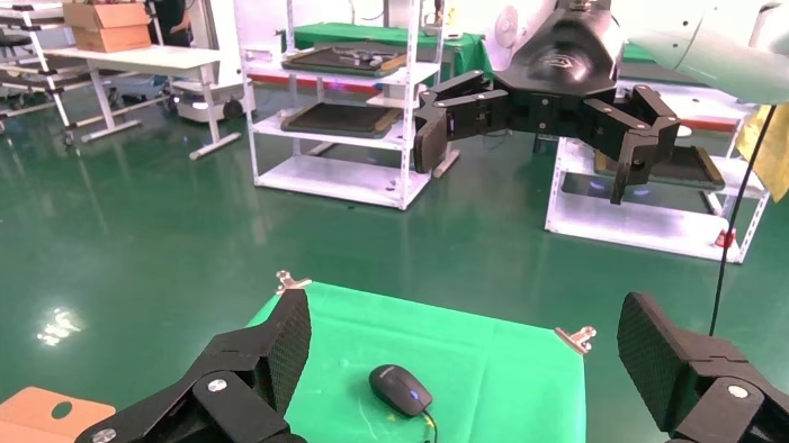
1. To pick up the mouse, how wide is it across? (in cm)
around 5.4 cm
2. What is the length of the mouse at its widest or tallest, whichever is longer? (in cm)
around 9.2 cm
